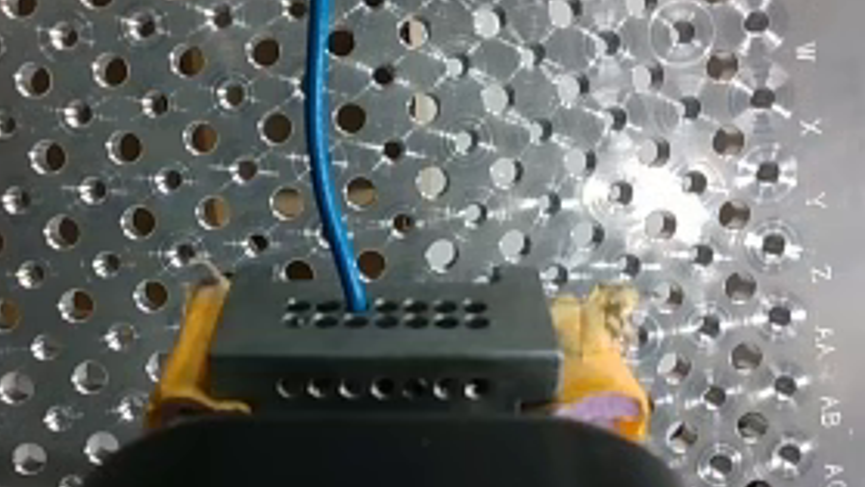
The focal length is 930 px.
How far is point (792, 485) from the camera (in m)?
0.282
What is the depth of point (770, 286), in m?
0.275
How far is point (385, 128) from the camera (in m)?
0.265
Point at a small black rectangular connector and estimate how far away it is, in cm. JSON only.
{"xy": [451, 345], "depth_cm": 11.0}
